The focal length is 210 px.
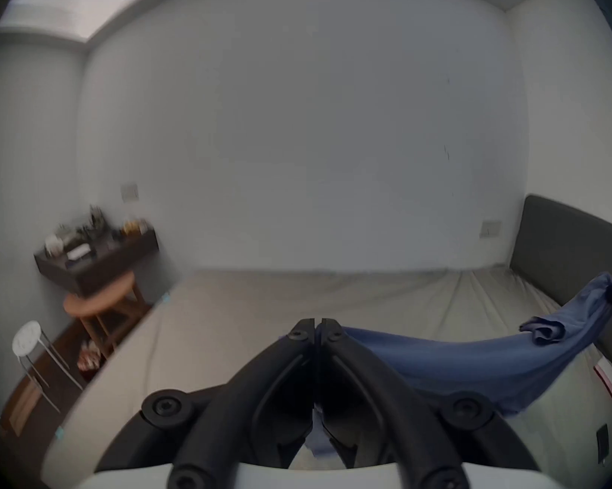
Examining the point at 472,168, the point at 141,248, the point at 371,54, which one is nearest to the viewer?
the point at 371,54

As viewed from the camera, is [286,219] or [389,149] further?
[286,219]

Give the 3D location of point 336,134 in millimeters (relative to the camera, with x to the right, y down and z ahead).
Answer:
(128, -473, 826)

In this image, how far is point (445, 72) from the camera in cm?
63.5

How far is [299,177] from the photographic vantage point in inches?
35.90

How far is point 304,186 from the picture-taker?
0.924m

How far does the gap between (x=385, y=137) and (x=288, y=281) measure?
31.62 inches

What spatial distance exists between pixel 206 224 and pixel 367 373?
3.685 feet

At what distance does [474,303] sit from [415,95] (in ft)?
3.250

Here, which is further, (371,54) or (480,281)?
(480,281)

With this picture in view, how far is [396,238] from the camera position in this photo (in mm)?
978

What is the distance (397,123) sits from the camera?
2.544 feet

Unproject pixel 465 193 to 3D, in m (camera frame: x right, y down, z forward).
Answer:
(0.808, -0.249, 0.853)

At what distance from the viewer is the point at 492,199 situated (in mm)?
840

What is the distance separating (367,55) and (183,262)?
57.68 inches

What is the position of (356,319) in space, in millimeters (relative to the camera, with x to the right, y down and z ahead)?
(187, 285, 757)

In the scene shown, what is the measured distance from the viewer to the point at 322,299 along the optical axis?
87.9 cm

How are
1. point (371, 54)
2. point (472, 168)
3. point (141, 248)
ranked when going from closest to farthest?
point (371, 54) → point (472, 168) → point (141, 248)

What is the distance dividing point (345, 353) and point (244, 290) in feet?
3.059

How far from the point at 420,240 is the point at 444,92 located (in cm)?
76.1

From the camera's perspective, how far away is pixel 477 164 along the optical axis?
78.8cm

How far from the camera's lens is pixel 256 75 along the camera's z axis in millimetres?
746

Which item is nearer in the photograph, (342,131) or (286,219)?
(342,131)
